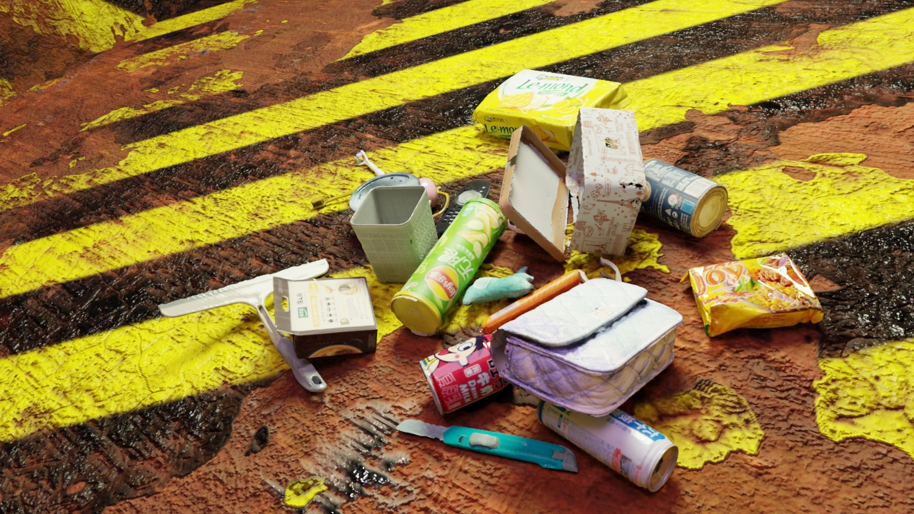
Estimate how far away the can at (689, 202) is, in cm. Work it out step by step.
Edge pixels: (644, 171), (727, 206)
Physical size: about 12.0 cm
Apparent size = sqrt((727 - 644)^2 + (206 - 171)^2) = 90 px
Focal length: about 660 px
Distance = focal length * physical size / apparent size = 660 * 12.0 / 90 = 88.0 cm
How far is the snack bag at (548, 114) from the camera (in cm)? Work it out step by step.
Edge pixels: (472, 116), (626, 93)
Physical size: about 27.4 cm
Apparent size = sqrt((626 - 472)^2 + (116 - 93)^2) = 156 px
Distance = focal length * physical size / apparent size = 660 * 27.4 / 156 = 115.9 cm
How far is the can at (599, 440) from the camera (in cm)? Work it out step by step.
Edge pixels: (539, 401), (664, 483)
Physical size: about 14.8 cm
Apparent size = sqrt((664 - 539)^2 + (483 - 401)^2) = 149 px
Distance = focal length * physical size / apparent size = 660 * 14.8 / 149 = 65.6 cm
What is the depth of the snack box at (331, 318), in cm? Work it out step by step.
Edge pixels: (275, 318), (375, 318)
Physical size: about 13.1 cm
Apparent size = 375 - 275 = 100 px
Distance = focal length * physical size / apparent size = 660 * 13.1 / 100 = 86.5 cm
